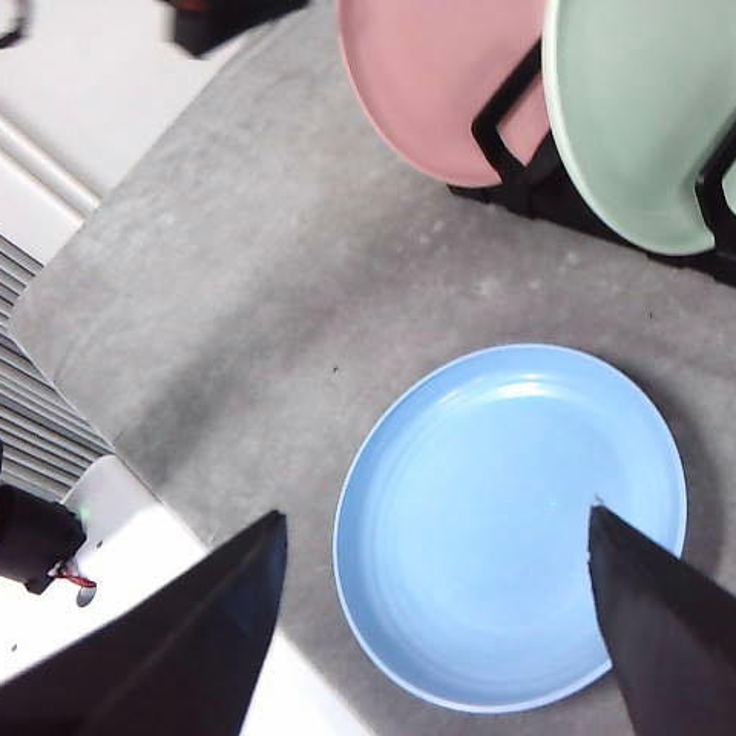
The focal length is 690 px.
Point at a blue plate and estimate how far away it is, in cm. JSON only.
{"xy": [511, 522], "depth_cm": 38.2}
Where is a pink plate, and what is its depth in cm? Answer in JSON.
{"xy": [431, 75], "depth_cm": 48.2}
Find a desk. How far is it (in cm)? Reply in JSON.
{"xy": [206, 276], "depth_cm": 65.4}
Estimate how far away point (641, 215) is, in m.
0.37
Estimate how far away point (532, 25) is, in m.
0.50
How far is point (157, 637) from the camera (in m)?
0.08
